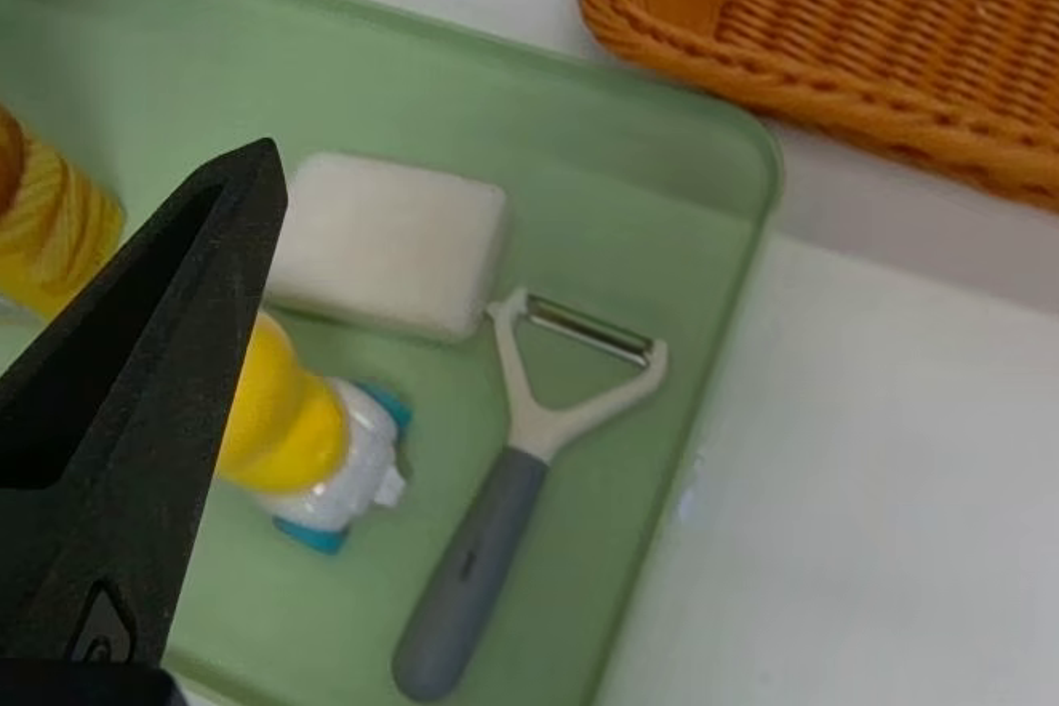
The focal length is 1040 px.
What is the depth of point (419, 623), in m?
0.334
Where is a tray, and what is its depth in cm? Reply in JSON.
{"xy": [163, 55], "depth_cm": 46.4}
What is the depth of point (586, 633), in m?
0.345
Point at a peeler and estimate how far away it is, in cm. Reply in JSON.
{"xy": [455, 607], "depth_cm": 33.3}
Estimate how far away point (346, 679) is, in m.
0.347
